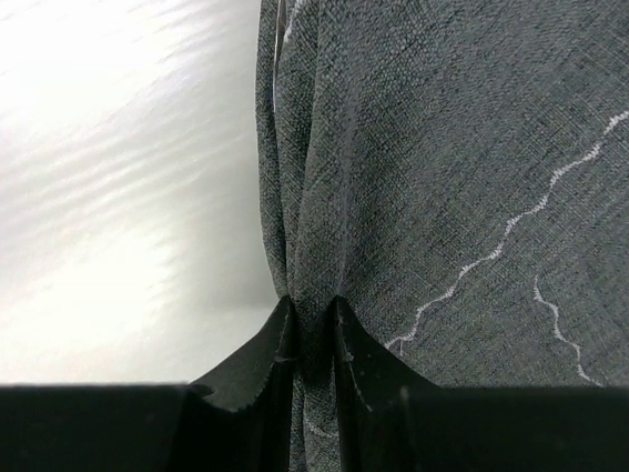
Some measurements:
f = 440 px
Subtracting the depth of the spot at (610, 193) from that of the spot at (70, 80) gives -3cm.
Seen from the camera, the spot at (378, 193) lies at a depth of 14cm.
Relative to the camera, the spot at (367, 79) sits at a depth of 12cm.
